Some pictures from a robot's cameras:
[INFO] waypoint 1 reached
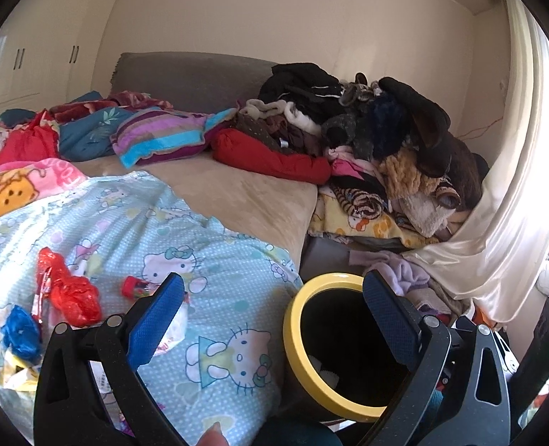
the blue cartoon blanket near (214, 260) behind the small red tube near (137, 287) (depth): 0.115 m.
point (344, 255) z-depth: 0.906 m.
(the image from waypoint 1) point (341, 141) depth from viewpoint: 0.871 m.
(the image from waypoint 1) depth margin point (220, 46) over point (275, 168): 0.505 m.
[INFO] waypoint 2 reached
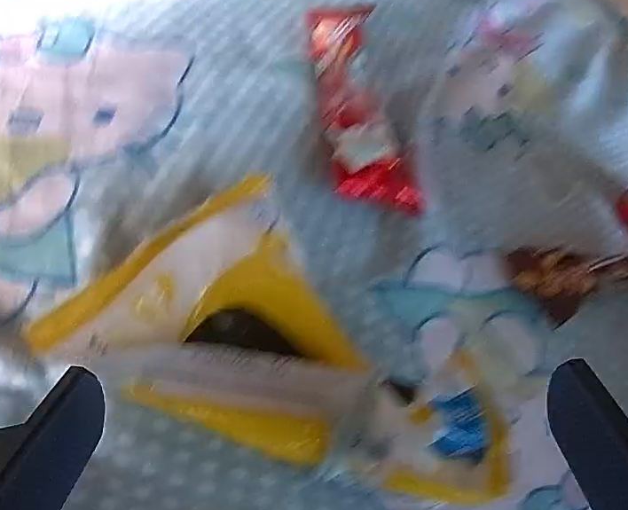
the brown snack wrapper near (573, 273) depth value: 0.191 m.
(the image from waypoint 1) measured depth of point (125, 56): 1.301 m.
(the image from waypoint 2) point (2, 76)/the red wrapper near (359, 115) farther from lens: The red wrapper near (359, 115).
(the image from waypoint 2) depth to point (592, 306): 0.200 m.
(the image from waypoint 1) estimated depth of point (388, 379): 0.298 m.
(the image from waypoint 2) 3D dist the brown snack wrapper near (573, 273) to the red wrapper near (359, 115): 0.100 m.
